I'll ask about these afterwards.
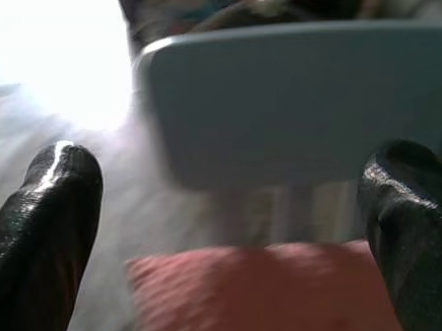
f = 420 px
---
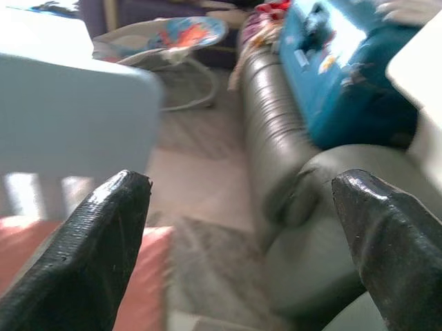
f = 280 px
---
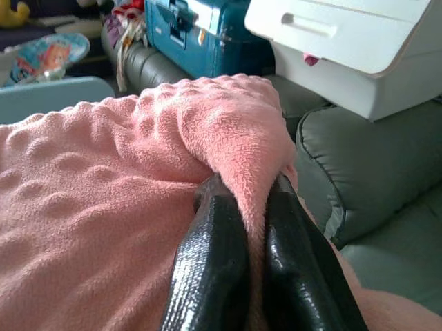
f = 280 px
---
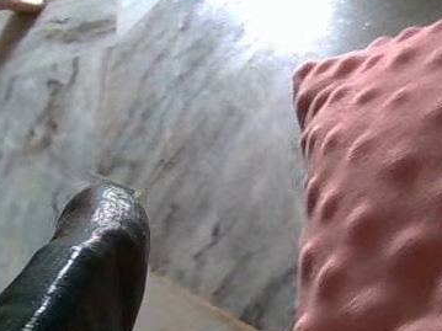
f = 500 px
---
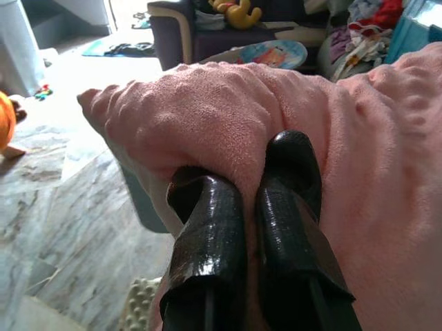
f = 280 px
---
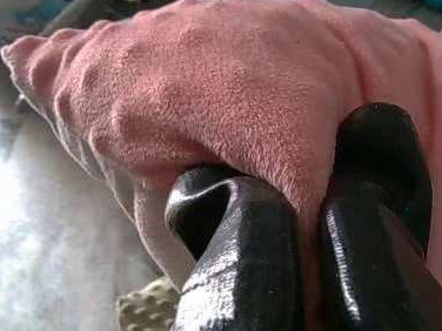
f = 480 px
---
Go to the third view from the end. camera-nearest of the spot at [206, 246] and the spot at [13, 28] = The spot at [206, 246]
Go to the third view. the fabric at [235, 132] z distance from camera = 86 mm
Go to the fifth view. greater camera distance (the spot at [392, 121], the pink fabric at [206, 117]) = The spot at [392, 121]
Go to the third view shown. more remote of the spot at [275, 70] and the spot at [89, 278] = The spot at [275, 70]
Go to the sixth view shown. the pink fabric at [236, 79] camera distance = 99 mm
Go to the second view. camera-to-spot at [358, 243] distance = 86 mm
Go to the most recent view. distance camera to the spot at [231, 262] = 64 mm
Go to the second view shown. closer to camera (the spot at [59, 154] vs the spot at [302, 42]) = The spot at [59, 154]
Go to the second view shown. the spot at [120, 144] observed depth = 461 mm
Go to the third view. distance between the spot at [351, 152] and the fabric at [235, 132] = 523 mm
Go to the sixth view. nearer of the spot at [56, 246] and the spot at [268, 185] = The spot at [268, 185]
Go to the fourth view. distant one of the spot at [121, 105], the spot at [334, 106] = The spot at [121, 105]
